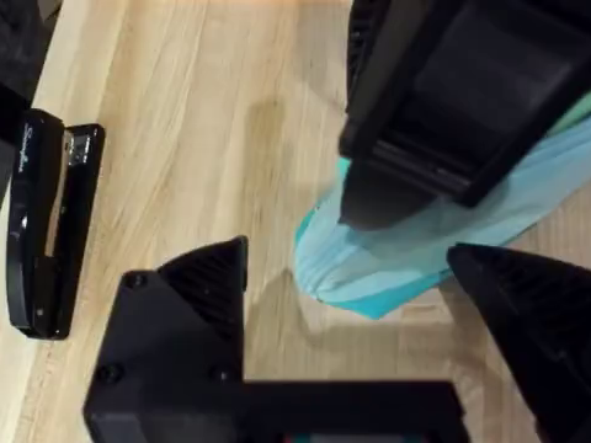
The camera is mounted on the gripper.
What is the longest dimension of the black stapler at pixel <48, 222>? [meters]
0.17
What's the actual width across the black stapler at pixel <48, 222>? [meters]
0.06
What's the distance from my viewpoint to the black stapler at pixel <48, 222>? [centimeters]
35
